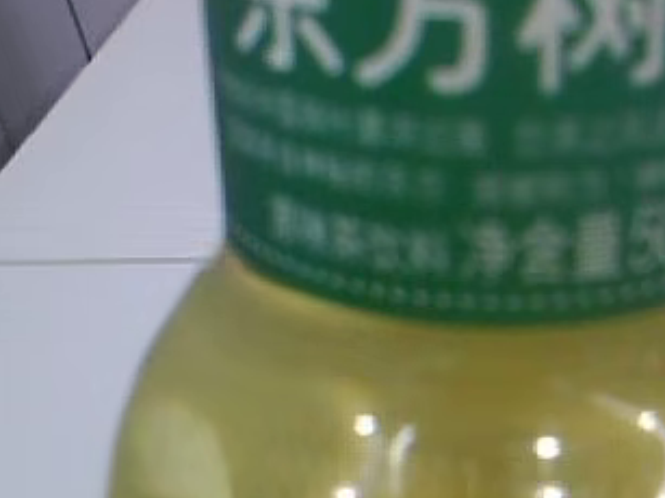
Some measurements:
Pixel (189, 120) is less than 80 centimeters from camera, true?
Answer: Yep
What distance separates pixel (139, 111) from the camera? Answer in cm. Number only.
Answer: 64.2
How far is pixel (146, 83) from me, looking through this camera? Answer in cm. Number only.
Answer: 66.8
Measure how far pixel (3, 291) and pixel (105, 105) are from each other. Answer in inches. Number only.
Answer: 6.7
